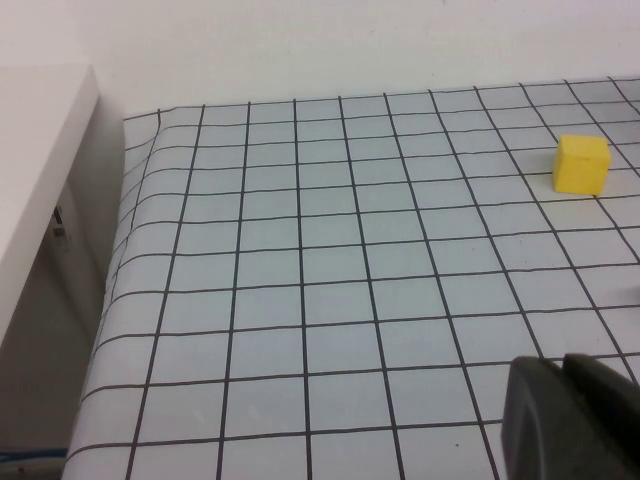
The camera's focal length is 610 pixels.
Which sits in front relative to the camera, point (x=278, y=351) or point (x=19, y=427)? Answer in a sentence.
Point (x=278, y=351) is closer to the camera.
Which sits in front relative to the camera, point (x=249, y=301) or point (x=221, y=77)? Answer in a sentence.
Point (x=249, y=301) is closer to the camera.
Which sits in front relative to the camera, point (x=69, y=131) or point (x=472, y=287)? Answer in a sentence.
Point (x=472, y=287) is closer to the camera.
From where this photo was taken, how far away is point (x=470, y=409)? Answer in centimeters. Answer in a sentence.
Point (x=470, y=409) sits about 37.7 cm away.
